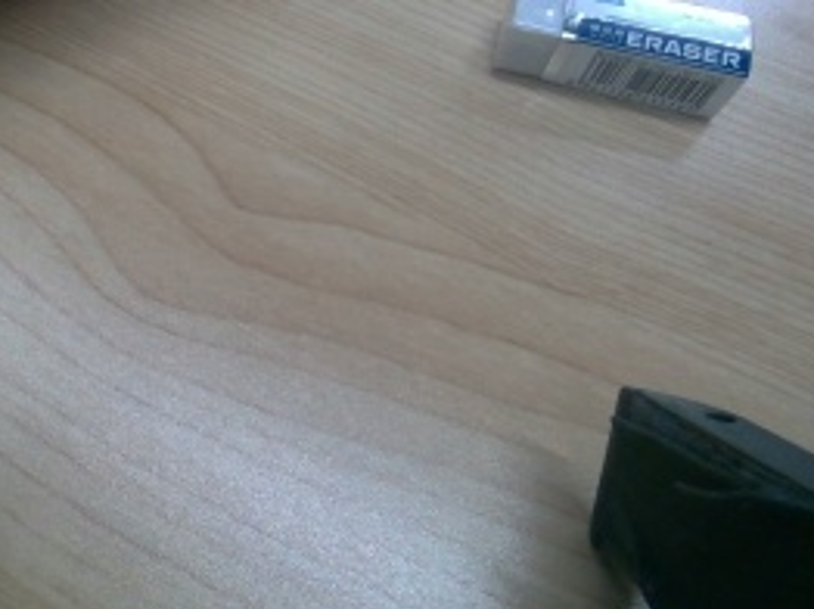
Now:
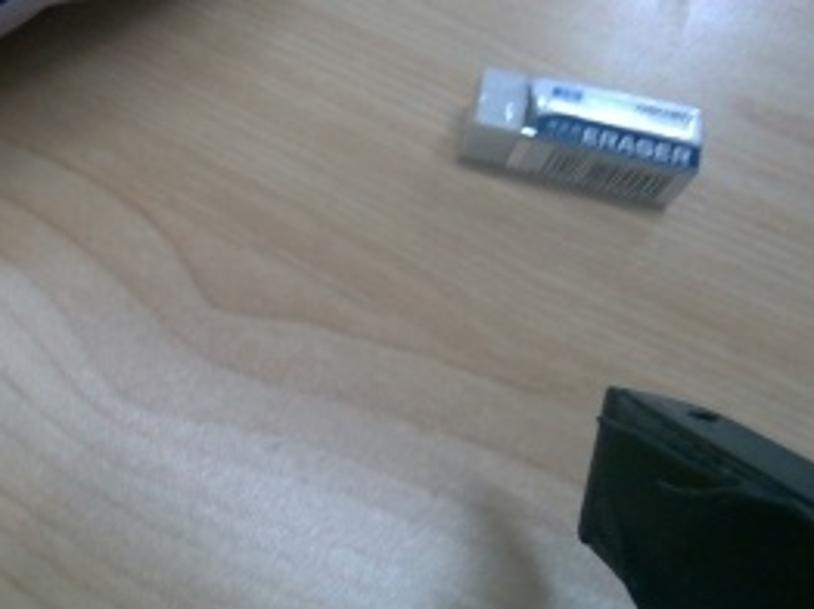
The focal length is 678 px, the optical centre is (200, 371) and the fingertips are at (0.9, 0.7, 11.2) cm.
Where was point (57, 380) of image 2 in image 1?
[78, 279]
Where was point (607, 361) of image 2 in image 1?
[651, 267]
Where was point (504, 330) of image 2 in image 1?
[543, 235]
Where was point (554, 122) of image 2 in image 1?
[596, 26]
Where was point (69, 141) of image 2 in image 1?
[88, 47]
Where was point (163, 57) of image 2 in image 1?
out of view
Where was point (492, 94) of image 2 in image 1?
[530, 1]
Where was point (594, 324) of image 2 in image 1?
[638, 231]
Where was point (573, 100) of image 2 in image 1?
[616, 5]
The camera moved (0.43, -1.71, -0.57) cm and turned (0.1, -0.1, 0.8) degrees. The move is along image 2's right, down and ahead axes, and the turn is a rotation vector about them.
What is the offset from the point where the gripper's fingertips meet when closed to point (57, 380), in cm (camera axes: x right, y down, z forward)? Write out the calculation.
In image 1: (78, 279)
Lens distortion: small
With the camera's turn undone = (78, 279) rotated by (-0.1, 0.1, -0.8) degrees = (78, 282)
Shift in y = 282 - 380 = -98 px
Pixels from centre = 282 - 371 = -89 px
Depth = (focal length * move down - pixels from centre * move ahead) / shift = (678 * (-1.71) - (-89) * (-0.57)) / (-98) = (-1159.38 - 50.73) / (-98) = -1210.11 / (-98) = 12.3 cm
Right of the camera = (x - centre x) * depth / focal length = (57 - 200) * 12.3 / 678 = -2.6 cm
Down from the camera = (y - centre y) * depth / focal length = (380 - 371) * 12.3 / 678 = 0.2 cm
From the fingertips = (right, down, depth) - fingertips = (-2.6, 0.2, 12.3) - (0.9, 0.7, 11.2) = (-3.5, -0.5, 1.1) cm
Between the fingers? maybe
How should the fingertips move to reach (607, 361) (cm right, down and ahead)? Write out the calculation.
In image 1: (651, 267)
Lens distortion: small
With the camera's turn undone = (651, 267) rotated by (-0.1, 0.1, -0.8) degrees = (651, 262)
Shift in y = 262 - 361 = -99 px
Pixels from centre = 262 - 371 = -109 px
Depth = (focal length * move down - pixels from centre * move ahead) / shift = (678 * (-1.71) - (-109) * (-0.57)) / (-99) = (-1159.38 - 62.13) / (-99) = -1221.51 / (-99) = 12.3 cm
Right of the camera = (x - centre x) * depth / focal length = (607 - 200) * 12.3 / 678 = 7.4 cm
Down from the camera = (y - centre y) * depth / focal length = (361 - 371) * 12.3 / 678 = -0.2 cm
From the fingertips = (right, down, depth) - fingertips = (7.4, -0.2, 12.3) - (0.9, 0.7, 11.2) = (6.5, -0.9, 1.1) cm
Between the fingers? no
